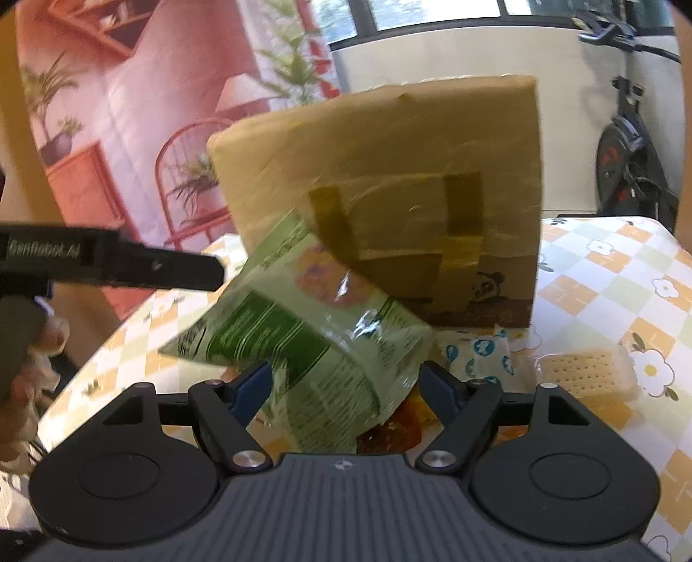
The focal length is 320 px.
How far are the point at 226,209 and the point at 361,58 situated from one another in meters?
1.028

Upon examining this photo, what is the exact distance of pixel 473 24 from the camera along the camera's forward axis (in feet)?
3.519

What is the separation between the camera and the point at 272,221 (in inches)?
11.54

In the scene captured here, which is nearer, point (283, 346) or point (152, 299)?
point (283, 346)

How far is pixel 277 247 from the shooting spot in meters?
0.225

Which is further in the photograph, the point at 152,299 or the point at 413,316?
the point at 152,299

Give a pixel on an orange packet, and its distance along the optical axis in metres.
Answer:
(398, 427), 0.209 metres

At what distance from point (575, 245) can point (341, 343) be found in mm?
371

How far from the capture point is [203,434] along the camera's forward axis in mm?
70

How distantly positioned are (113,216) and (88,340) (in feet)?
1.667

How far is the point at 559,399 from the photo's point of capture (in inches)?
2.83

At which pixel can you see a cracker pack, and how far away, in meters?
(583, 376), 0.193 meters

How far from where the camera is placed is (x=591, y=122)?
1.060 m

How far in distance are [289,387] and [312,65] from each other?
4.636ft

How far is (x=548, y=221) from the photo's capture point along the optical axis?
16.61 inches

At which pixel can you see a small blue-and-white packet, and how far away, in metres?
(480, 354), 0.227 metres

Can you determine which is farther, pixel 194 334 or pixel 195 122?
pixel 195 122

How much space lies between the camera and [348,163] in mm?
233

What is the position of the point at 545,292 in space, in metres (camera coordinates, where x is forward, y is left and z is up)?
(0.303, -0.223, -0.006)

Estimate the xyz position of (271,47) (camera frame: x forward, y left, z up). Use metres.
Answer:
(1.008, 0.282, 0.958)
